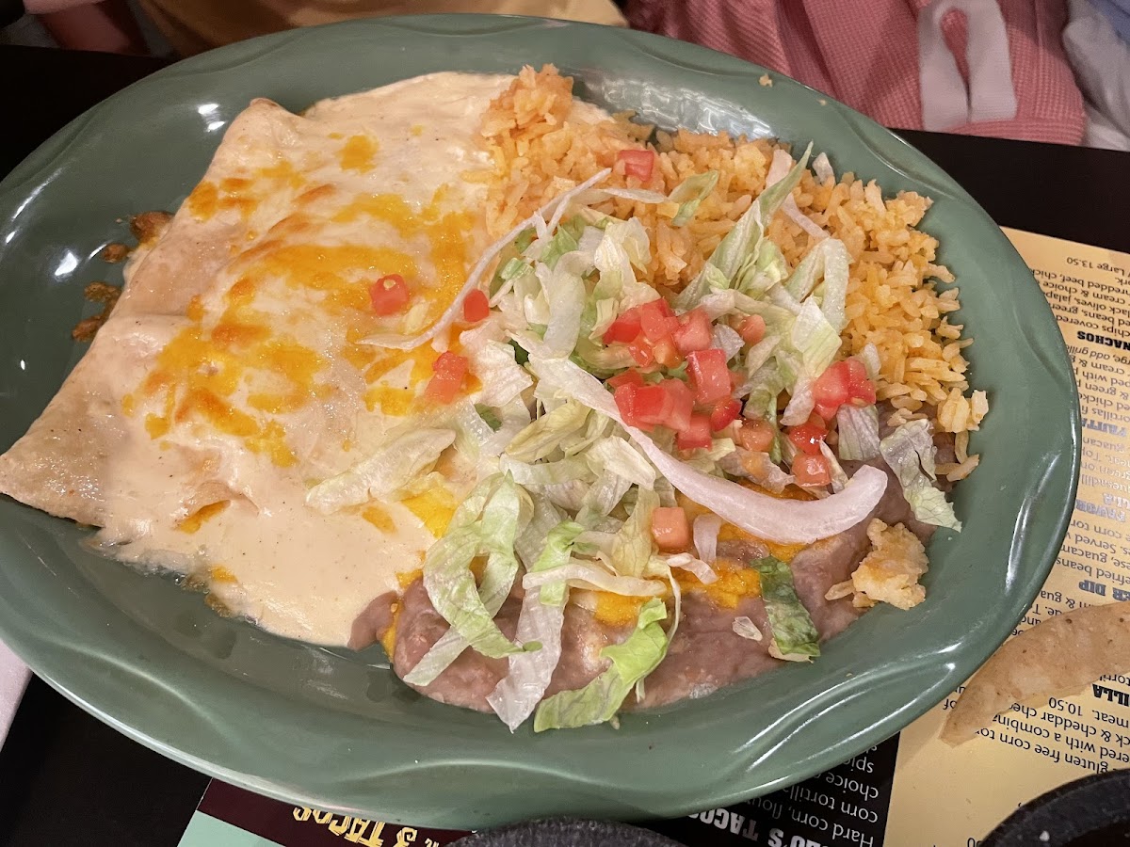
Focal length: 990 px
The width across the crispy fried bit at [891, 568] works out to 0.9 in.
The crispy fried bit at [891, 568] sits 10.8 in from the camera.
